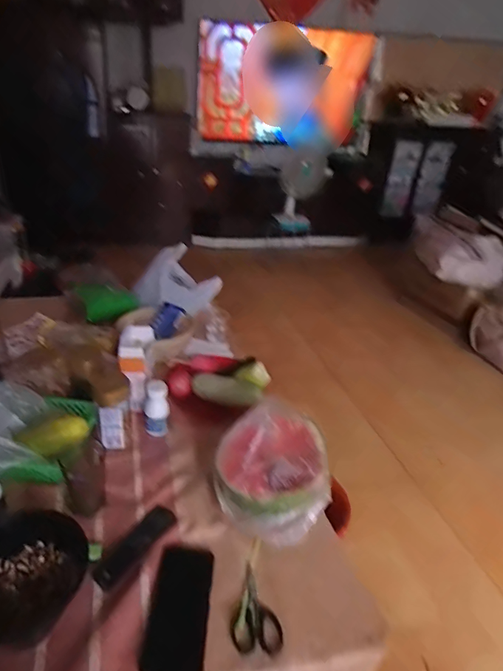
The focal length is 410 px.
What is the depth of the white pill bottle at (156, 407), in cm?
84.7
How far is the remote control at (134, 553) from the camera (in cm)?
63.5
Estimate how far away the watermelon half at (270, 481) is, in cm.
66.3
